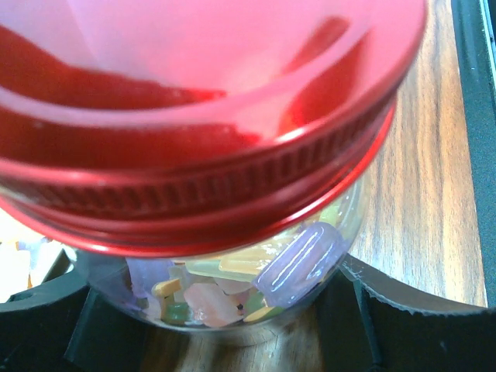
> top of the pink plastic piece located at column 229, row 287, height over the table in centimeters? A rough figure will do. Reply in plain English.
It reaches 8 centimeters.
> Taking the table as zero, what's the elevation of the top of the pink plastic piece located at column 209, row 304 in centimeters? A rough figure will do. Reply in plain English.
It reaches 7 centimeters.
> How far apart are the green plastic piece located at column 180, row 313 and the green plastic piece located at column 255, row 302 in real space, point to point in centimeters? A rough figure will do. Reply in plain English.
Best guess: 2 centimeters.
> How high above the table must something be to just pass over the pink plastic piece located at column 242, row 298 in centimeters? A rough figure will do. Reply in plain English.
It reaches 7 centimeters.
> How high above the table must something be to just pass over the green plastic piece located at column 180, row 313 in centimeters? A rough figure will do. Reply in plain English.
It reaches 7 centimeters.
